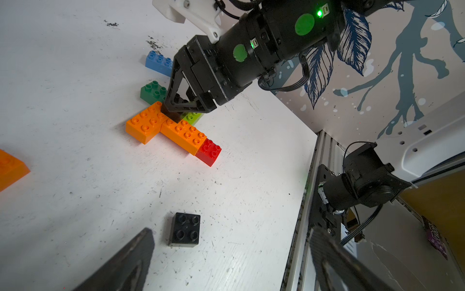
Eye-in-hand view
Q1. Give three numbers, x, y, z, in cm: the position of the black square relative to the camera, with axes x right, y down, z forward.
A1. (-5.3, 10.1, 18.7)

